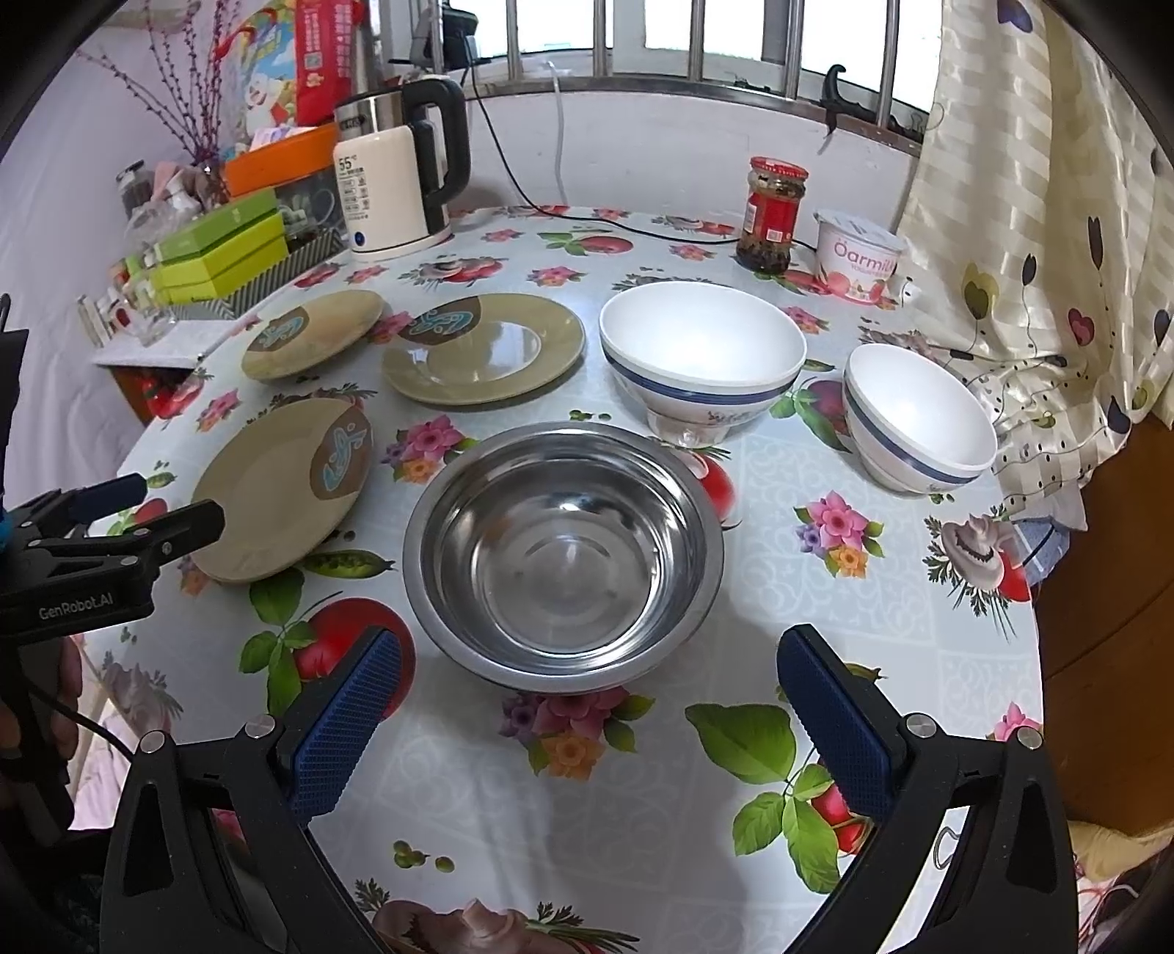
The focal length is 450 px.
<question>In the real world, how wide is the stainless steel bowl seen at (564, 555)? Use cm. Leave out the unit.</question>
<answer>12.9</answer>
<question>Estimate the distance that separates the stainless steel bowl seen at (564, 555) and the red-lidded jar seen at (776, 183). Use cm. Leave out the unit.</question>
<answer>43.6</answer>
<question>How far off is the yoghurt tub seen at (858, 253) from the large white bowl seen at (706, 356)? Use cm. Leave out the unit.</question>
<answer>30.7</answer>
